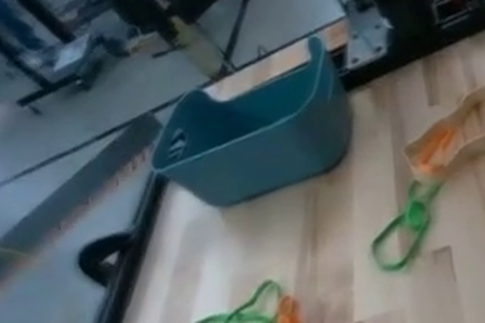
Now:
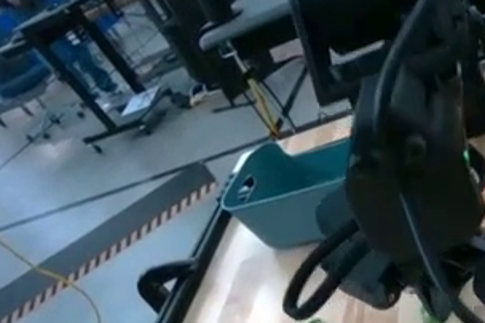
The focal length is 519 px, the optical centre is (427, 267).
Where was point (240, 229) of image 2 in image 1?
[178, 190]
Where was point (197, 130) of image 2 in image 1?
[138, 79]
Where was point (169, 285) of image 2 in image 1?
[112, 259]
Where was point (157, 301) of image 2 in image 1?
[102, 277]
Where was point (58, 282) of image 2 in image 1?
[19, 257]
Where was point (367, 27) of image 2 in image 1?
out of view
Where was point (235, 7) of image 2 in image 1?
out of view
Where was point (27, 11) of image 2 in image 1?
out of view
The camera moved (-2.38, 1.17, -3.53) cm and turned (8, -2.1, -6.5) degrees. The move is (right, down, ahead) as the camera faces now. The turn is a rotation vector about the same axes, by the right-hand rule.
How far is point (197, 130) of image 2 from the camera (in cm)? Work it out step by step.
In image 1: (138, 79)
Lens distortion: small
Without the rotation = (138, 79) rotated by (-8, 2.1, 6.5) degrees = (192, 132)
Parallax in x = 192 − 197 = -5 px, too small to triangulate
Depth ≈ 374.0 cm
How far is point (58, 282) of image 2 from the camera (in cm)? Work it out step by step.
In image 1: (19, 257)
Lens distortion: too large to triangulate
Depth ≈ 279.3 cm
